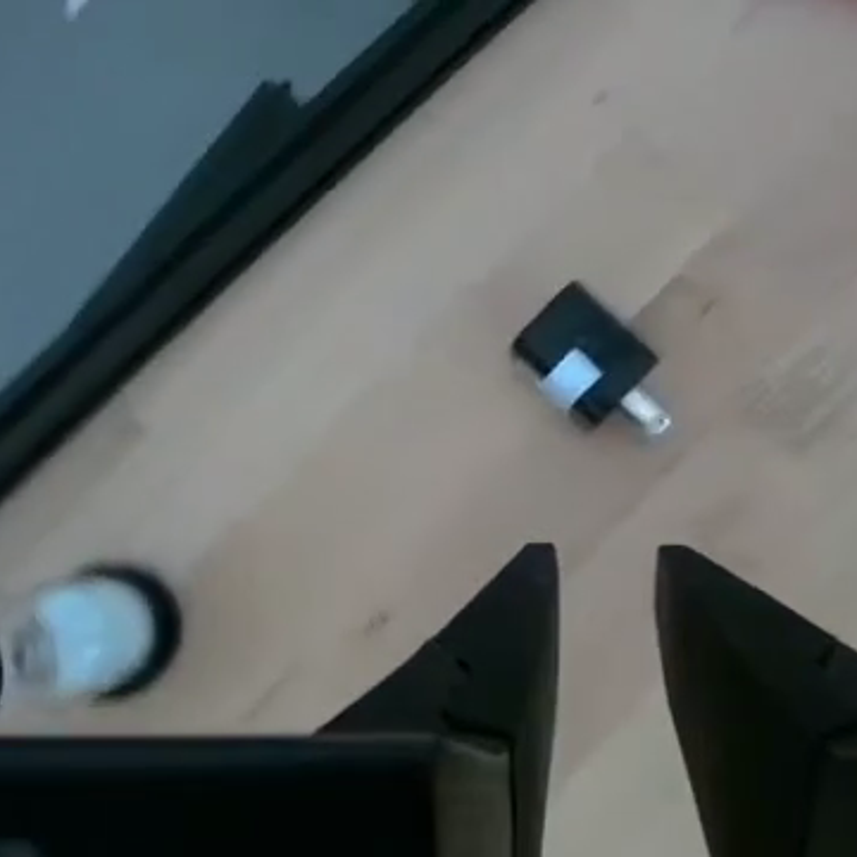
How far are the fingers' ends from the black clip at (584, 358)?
13.7 cm in a straight line.

